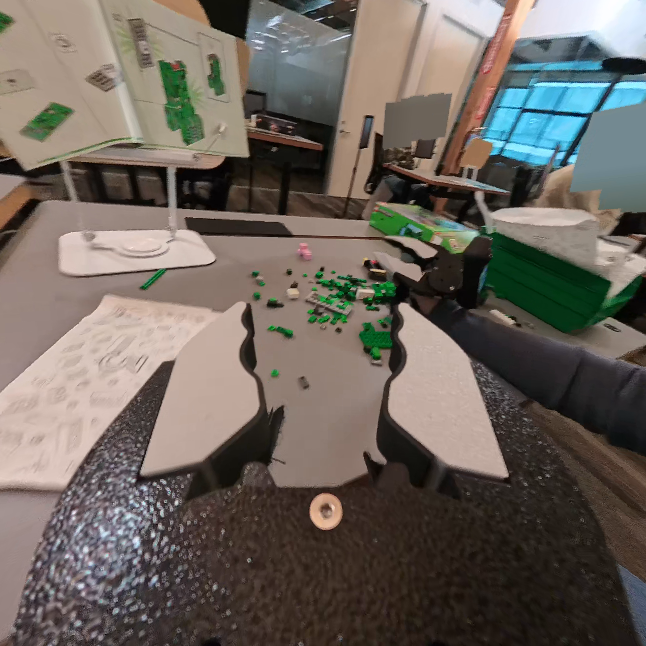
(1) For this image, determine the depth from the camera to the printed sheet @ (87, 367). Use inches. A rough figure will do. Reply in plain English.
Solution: Somewhere near 10 inches.
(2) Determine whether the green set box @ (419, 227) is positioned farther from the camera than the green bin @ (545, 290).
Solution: yes
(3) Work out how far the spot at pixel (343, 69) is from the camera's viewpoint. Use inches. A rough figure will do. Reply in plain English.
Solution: Roughly 135 inches.
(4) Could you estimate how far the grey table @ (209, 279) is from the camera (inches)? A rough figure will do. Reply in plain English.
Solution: I'd estimate 19 inches.
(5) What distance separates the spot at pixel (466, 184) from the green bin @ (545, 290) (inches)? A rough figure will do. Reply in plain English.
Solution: approx 100 inches
